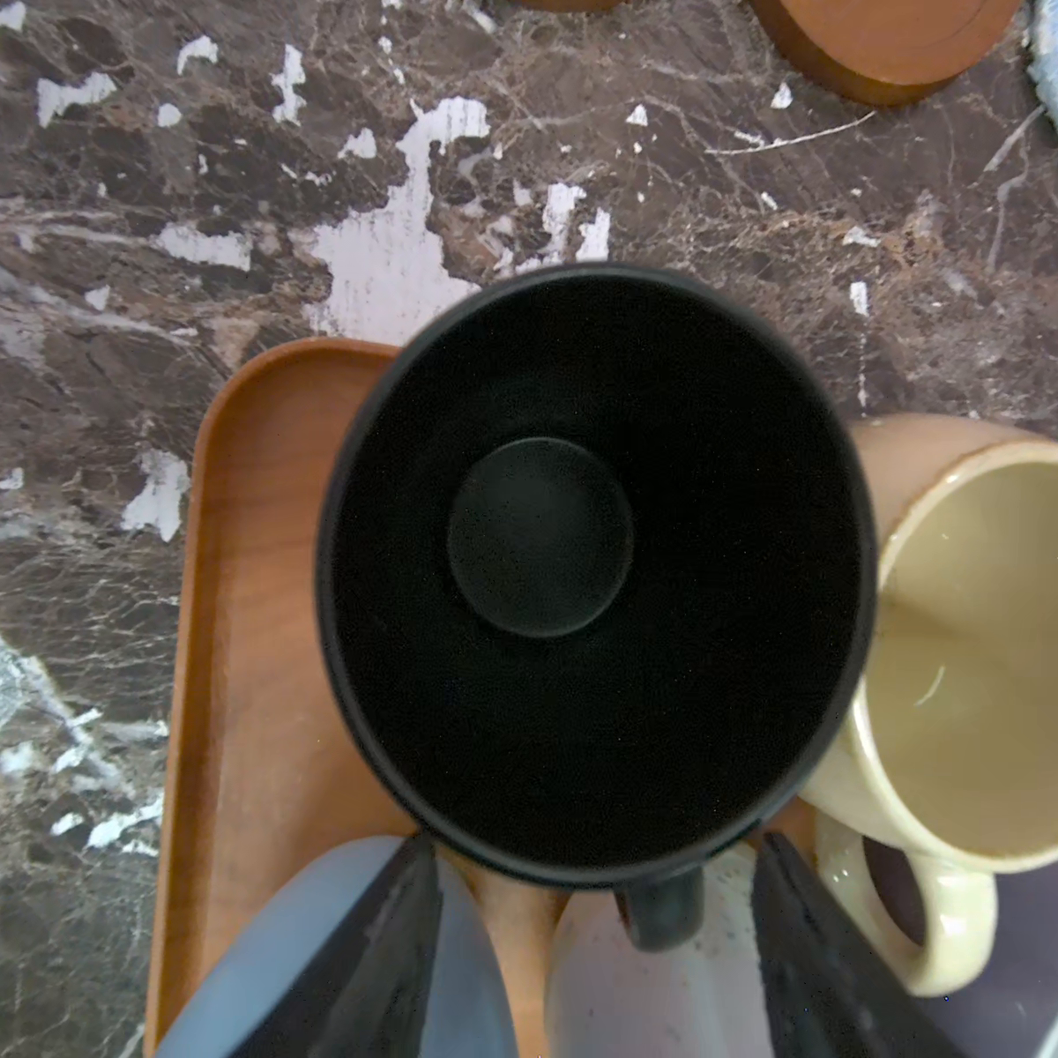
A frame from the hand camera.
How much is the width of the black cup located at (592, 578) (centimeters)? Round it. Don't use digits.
eight centimetres
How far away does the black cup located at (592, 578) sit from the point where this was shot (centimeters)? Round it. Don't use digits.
eighteen centimetres
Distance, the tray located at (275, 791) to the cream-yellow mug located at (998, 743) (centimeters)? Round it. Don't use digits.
twenty centimetres
